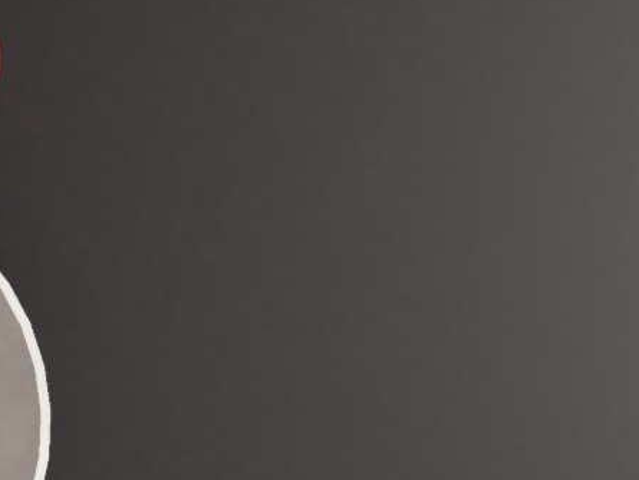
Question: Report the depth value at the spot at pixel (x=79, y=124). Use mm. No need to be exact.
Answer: 627 millimetres

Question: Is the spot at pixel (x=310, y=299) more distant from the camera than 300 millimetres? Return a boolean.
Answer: true

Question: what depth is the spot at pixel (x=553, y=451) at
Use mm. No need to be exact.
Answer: 615 millimetres

